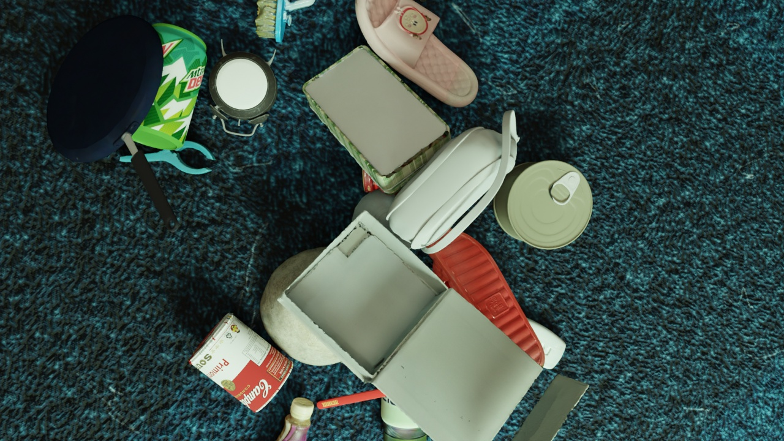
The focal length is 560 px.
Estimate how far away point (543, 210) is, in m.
0.800
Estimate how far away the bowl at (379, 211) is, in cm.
82.5
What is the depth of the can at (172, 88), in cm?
73.0
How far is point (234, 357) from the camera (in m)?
0.749
